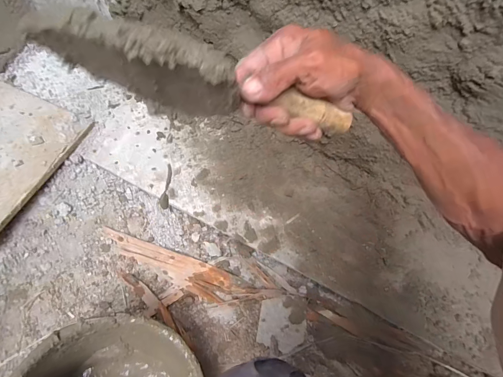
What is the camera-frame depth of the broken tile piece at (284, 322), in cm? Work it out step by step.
Edges: (281, 296), (281, 355)
True size across the line of sight ≈ 12.9 cm
Size in pixels = 355 − 296 = 59 px
Focal length ≈ 310 px
Depth = focal length × true size / size in pixels = 310 × 12.9 / 59 = 67.8 cm
